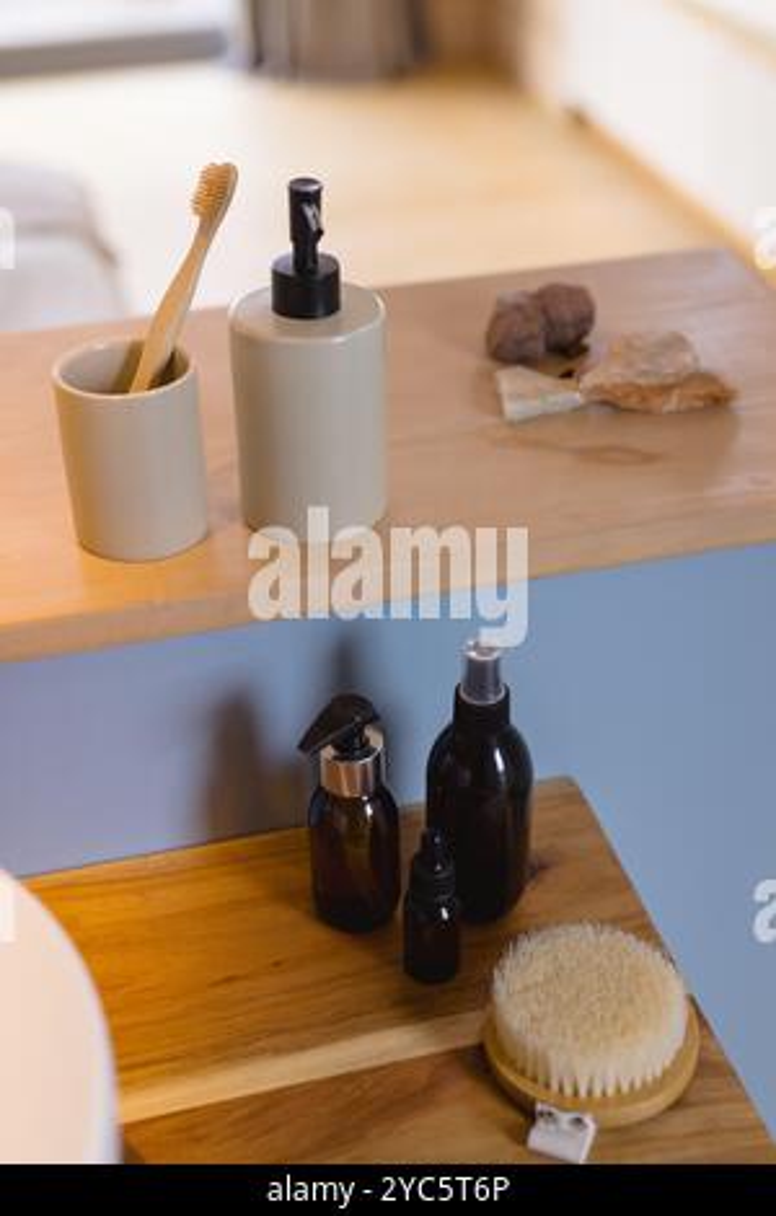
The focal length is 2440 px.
Find the true width of the black pump nozzle at (306, 262). Reply in plain English. Measured across, the black pump nozzle at (306, 262) comes to 0.1 feet.
How long is the dark glass bottle at (482, 790) from one end to the other? Reply in plain English. The physical length of the dark glass bottle at (482, 790) comes to roughly 0.5 feet.
Would you say the white ceramic cup at (130, 454) is wider than 0.09 feet? Yep
How wide do my fingers need to spread to hold the dark glass bottle at (482, 790)? Reply in plain English. The width across the dark glass bottle at (482, 790) works out to 0.2 feet.
Which thing is bigger actually, the black pump nozzle at (306, 262) or the white ceramic cup at (130, 454)? Reply in plain English. Comparing the black pump nozzle at (306, 262) and the white ceramic cup at (130, 454), the one that measures more along its longest axis is the white ceramic cup.
